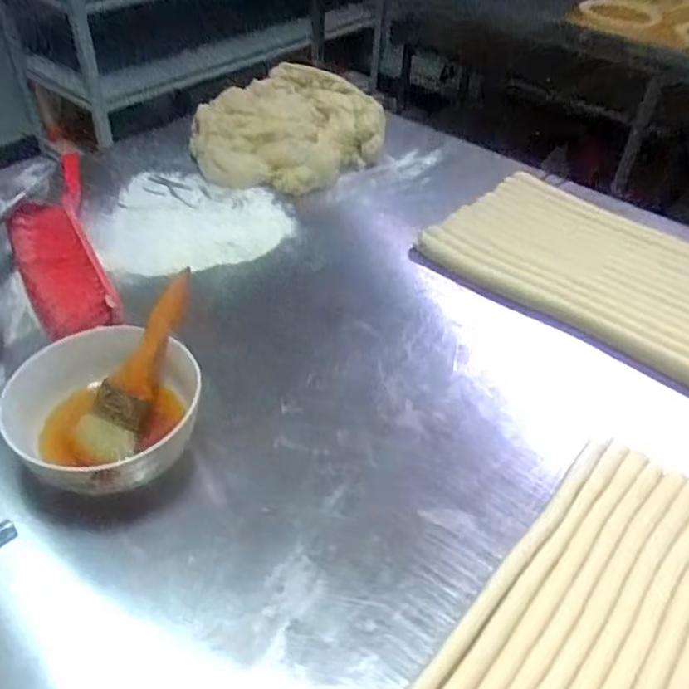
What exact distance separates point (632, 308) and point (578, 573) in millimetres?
350

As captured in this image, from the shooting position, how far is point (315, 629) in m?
0.47

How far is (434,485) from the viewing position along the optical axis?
572 millimetres

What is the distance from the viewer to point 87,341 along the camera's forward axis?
55.6 centimetres

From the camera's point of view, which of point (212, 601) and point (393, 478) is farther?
point (393, 478)

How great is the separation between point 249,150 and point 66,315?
1.193ft

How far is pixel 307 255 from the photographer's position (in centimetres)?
78.0

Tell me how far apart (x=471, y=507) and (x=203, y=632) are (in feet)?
0.80

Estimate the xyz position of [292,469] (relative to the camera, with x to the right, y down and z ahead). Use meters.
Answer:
(-0.045, 0.109, 0.560)

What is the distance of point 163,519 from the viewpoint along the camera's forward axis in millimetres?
514

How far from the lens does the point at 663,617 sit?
1.555 feet

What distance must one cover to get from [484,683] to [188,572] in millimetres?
228

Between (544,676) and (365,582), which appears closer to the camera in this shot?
(544,676)

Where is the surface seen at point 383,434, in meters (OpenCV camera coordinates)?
(0.036, 0.085, 0.605)

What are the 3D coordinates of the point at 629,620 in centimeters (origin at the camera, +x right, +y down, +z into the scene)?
(21.1, 20.5, 47.4)

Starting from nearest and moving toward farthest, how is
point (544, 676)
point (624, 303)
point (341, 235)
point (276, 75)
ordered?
point (544, 676)
point (624, 303)
point (341, 235)
point (276, 75)

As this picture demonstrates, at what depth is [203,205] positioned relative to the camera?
85.0 cm

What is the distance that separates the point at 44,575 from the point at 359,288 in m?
0.43

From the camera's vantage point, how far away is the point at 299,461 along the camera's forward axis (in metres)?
0.57

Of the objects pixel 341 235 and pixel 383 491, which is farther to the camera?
pixel 341 235

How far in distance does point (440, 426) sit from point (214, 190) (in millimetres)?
460

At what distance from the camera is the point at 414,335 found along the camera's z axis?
2.260ft

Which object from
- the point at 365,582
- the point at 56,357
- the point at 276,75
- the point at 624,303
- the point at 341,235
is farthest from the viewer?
the point at 276,75
